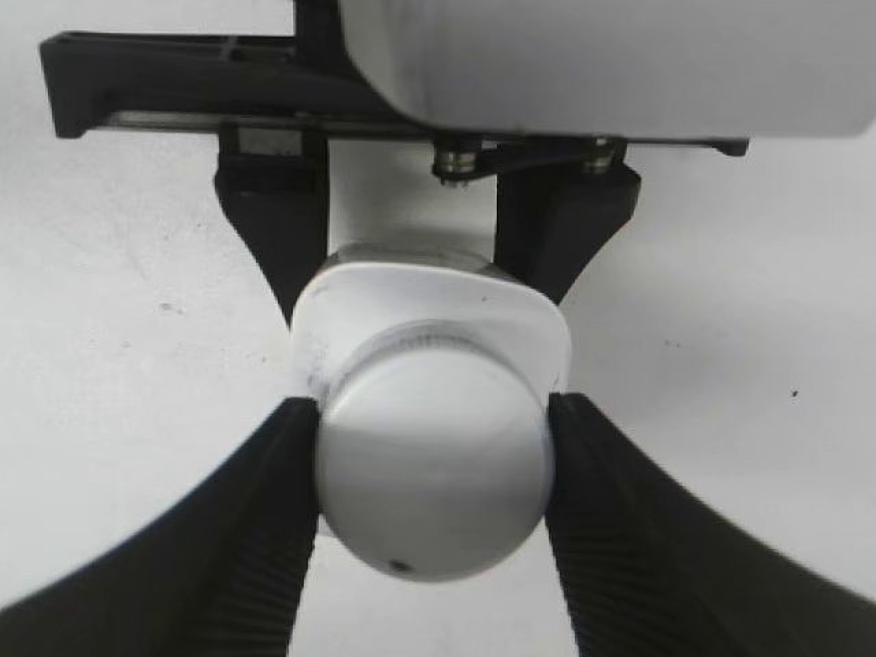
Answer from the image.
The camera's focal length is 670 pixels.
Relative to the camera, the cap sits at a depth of 0.099 m.
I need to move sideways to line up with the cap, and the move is 0.001 m to the left.
